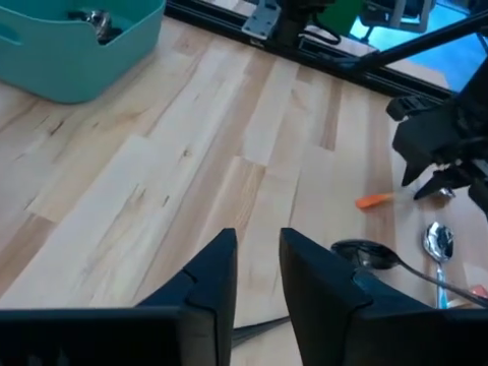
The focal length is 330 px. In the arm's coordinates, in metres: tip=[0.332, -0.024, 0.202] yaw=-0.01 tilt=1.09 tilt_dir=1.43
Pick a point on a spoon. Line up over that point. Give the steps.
Spoon: pixel (365, 253)
Going straight down, the gripper lands: below the image
Gap right in the image ≈ 0.190 m
Gap up in the image ≈ 0.126 m
Image right, in the arm's axes = (cos(yaw), sin(yaw)) = (cos(-0.01), sin(-0.01)) = (1.000, -0.010)
Image up, in the arm's axes = (-sin(yaw), cos(yaw)) = (0.010, 1.000)
Move = gap right · image right + gap up · image up = 0.190 · (1.000, -0.010) + 0.126 · (0.010, 1.000) = (0.191, 0.124) m
Target = tip + move = (0.332, -0.024) + (0.191, 0.124) = (0.523, 0.100) m
Length of the move = √(0.191² + 0.124²) = 0.228 m
Lined up already (within 0.02 m)? 0.228 ≥ 0.02, so no
